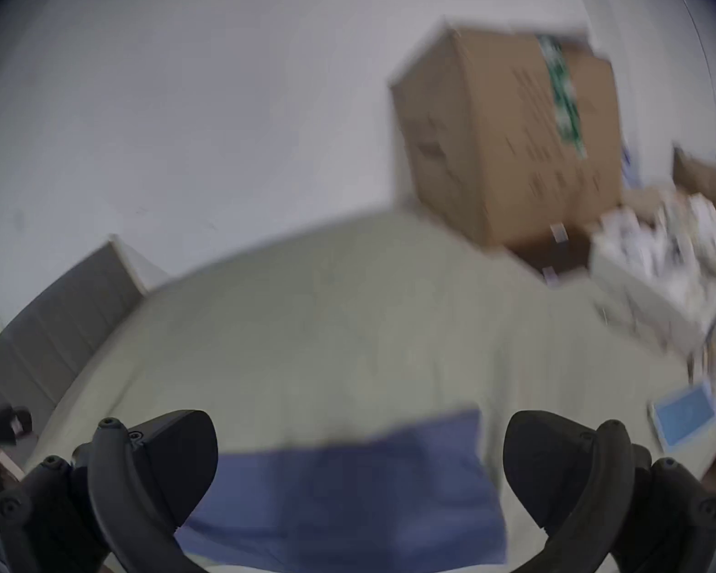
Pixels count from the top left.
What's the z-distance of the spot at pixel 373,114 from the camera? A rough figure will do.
It's roughly 0.89 m from the lens.
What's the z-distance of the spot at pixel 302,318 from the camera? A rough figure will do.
It's roughly 0.53 m from the lens.
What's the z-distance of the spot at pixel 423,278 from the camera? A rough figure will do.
It's roughly 0.54 m from the lens.
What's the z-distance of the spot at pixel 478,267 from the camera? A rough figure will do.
It's roughly 0.52 m from the lens.
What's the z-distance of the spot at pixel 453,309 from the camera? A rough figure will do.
It's roughly 0.43 m from the lens.
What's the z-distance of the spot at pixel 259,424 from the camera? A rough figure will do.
It's roughly 0.33 m from the lens.
